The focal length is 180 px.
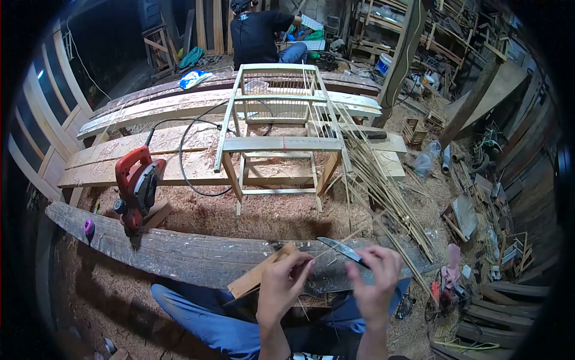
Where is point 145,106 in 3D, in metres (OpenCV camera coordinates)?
(-0.771, -0.407, 0.702)

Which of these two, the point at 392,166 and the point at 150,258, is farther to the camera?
the point at 392,166

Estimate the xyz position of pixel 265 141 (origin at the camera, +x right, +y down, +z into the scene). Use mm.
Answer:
(-38, -68, 299)

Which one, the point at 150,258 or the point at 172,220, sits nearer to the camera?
the point at 150,258

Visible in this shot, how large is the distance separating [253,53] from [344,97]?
848 mm

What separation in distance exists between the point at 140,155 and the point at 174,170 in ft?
0.435

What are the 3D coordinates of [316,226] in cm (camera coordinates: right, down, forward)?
(13.7, 21.7, 88.4)

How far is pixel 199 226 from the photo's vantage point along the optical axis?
79.6 centimetres

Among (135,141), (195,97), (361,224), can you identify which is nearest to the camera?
(135,141)

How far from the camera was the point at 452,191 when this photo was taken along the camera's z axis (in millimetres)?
1186

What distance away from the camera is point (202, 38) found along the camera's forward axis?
7.129ft

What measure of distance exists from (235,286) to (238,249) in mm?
90

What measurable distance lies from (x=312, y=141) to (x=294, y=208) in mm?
655

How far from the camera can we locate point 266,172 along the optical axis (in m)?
0.531

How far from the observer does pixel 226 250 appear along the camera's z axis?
395mm

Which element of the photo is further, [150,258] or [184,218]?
[184,218]

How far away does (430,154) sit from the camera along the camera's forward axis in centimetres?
119.8

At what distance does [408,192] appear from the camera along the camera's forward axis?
1166mm

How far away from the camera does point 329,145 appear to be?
31.4 centimetres

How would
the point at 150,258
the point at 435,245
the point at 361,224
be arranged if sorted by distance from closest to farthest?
the point at 150,258
the point at 435,245
the point at 361,224

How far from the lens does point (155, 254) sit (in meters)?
0.363

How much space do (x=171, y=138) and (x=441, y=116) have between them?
2595mm

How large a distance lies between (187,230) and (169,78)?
2711mm
